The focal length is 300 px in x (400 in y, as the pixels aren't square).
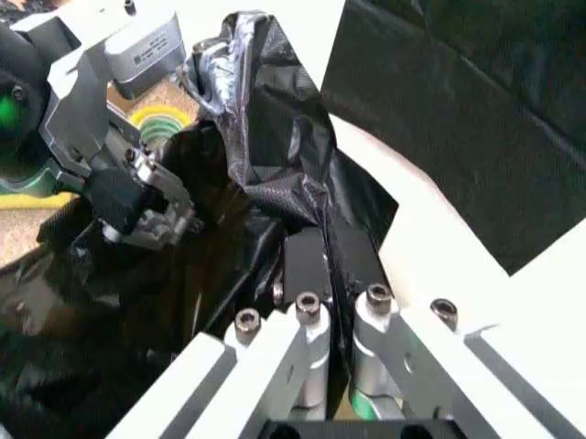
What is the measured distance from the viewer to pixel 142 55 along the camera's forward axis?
0.578ft

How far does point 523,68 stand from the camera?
29.2 cm

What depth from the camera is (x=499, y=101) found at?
1.034ft

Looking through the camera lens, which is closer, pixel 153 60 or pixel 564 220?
pixel 153 60

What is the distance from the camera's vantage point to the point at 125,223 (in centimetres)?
17.6

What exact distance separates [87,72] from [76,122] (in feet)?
0.072

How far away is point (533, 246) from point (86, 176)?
44.3cm

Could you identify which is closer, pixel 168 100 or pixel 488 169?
pixel 488 169

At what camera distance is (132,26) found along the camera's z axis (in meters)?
0.172

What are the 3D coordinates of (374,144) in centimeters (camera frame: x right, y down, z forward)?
(13.2, -9.0, 47.1)

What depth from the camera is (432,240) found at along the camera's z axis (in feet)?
1.580

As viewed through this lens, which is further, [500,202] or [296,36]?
[296,36]

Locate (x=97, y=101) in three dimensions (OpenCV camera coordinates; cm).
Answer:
(-11.3, -5.3, 17.4)

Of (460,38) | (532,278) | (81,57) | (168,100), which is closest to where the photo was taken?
(81,57)

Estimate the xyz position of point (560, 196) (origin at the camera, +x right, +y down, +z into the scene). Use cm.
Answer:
(28.5, -2.0, 31.3)

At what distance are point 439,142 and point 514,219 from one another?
108mm

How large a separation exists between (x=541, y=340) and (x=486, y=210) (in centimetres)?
19.9

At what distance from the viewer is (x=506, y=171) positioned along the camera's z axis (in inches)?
13.27

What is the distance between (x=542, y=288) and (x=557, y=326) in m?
0.049

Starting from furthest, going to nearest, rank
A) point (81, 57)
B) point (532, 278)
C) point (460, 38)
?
point (532, 278) > point (460, 38) > point (81, 57)

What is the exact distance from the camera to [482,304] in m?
0.471

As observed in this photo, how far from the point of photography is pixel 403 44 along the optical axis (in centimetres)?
34.6

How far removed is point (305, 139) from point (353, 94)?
281 mm
